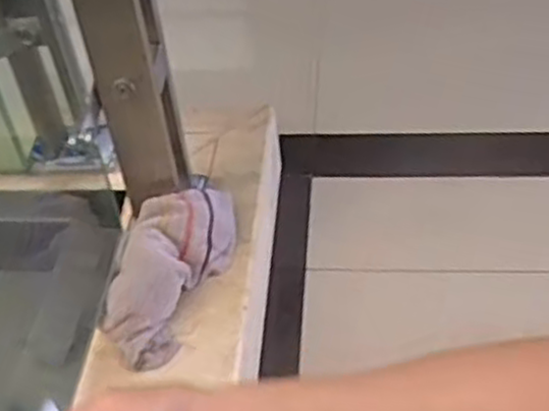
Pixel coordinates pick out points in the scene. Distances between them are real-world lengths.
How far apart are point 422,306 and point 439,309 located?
23mm

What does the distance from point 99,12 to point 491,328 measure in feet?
2.09

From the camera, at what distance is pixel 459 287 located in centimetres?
100.3

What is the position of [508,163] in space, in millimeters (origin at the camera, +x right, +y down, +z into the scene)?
(351, -63, 1144)

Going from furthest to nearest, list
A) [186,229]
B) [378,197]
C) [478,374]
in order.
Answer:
[378,197], [186,229], [478,374]

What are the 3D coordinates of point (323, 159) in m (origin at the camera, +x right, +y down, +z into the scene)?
(0.074, -0.070, 1.157)

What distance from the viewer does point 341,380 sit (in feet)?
1.35

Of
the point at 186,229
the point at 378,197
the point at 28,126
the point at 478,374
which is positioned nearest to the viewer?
the point at 478,374

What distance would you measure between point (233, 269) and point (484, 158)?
1.598ft

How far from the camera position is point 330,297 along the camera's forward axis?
1020 mm

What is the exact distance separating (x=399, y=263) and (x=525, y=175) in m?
0.27

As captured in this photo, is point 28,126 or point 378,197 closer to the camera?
point 28,126

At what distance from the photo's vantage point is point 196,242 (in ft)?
2.77

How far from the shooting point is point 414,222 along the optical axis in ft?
3.49

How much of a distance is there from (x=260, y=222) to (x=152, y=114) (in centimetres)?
20.7

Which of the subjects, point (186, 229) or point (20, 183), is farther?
point (20, 183)

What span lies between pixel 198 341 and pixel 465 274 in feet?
1.29

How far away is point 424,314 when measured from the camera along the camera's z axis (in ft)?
3.32

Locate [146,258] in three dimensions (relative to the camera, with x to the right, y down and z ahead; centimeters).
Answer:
(-12.9, 5.4, 77.2)

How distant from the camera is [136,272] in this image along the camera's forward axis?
0.77 meters

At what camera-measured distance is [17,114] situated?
959mm

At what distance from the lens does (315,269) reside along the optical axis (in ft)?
3.35
